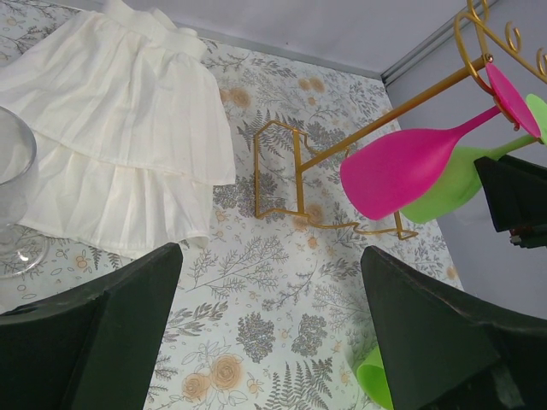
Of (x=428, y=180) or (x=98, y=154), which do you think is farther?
(x=98, y=154)

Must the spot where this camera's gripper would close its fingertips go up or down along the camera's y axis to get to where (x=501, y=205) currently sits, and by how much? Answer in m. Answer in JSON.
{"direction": "up", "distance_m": 0.023}

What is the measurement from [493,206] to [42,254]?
47.6 centimetres

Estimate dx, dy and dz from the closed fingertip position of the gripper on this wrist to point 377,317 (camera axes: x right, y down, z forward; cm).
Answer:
(4.3, 2.3, -2.3)

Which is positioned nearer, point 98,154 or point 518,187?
point 518,187

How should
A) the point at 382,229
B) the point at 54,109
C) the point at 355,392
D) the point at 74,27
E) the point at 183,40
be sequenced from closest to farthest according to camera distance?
the point at 54,109 < the point at 74,27 < the point at 183,40 < the point at 355,392 < the point at 382,229

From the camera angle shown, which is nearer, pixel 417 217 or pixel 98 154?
pixel 98 154

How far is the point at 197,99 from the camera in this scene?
459 millimetres

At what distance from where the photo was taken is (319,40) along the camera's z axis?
72.1cm

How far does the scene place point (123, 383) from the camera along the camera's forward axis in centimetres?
9.6

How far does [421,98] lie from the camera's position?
0.341 meters

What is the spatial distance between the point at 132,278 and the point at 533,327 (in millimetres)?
100

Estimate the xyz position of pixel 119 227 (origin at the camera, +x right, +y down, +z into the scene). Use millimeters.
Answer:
(-176, 20, 371)

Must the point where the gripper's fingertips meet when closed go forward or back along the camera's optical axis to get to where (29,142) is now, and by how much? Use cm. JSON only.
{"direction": "forward", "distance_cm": 3.8}

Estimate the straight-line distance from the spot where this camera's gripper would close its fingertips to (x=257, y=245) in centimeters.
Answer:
34.5

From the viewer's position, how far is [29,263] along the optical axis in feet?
1.096

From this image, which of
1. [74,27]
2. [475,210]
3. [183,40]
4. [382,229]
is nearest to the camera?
[74,27]

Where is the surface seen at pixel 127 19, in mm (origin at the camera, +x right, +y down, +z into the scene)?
(-193, -249, 429)

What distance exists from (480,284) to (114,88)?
2.777ft

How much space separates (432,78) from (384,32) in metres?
0.184

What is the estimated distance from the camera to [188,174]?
41.9cm

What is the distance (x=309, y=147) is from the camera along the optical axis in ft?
2.062

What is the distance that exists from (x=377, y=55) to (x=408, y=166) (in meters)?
0.636

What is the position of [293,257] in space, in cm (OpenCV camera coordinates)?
(2.8, 7.5, 52.0)

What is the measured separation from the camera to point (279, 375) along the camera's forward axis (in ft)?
1.446

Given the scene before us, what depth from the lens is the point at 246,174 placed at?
525 millimetres

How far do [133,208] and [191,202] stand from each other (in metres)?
0.065
